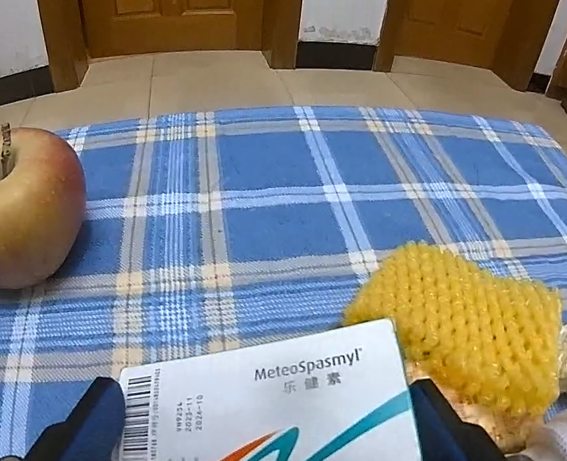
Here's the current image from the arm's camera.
Comparing how far point (464, 204) and point (105, 226) are from the camera, the farther is point (464, 204).
Checking point (432, 337) against point (444, 109), the farther from the camera turns out to be point (444, 109).
From the viewpoint of this photo, point (437, 93) is 1.63 meters away.
The camera's distance to point (380, 66) comes out to 1.67 meters.
Measured from the camera, point (14, 351) is 0.13 meters away.
